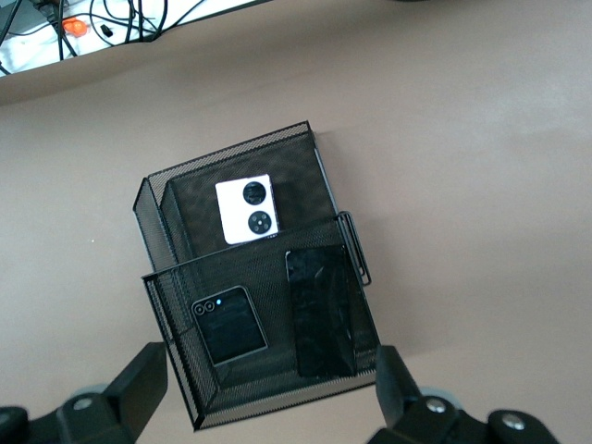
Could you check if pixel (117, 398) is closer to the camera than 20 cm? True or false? True.
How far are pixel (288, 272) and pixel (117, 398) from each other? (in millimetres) 318 mm.
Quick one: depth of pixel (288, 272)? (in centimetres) 42.8 cm.
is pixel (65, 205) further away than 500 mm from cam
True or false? True.
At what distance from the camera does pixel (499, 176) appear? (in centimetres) 52.8 cm.
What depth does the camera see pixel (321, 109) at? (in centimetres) 55.1 cm.
